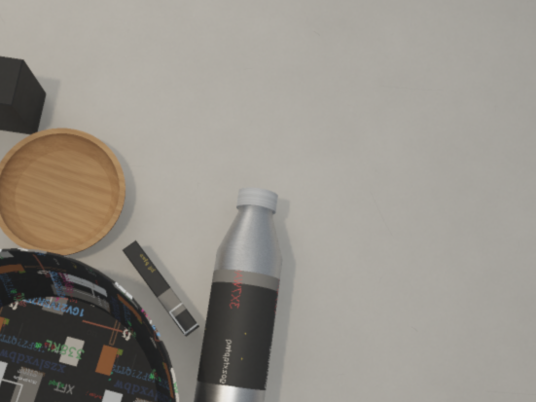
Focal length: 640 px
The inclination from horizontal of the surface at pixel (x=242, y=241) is 26 degrees.
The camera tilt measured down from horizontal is 75 degrees.
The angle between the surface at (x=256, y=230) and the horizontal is 21 degrees.
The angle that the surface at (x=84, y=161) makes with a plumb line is 89 degrees.
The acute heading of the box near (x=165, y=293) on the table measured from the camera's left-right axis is 52 degrees.
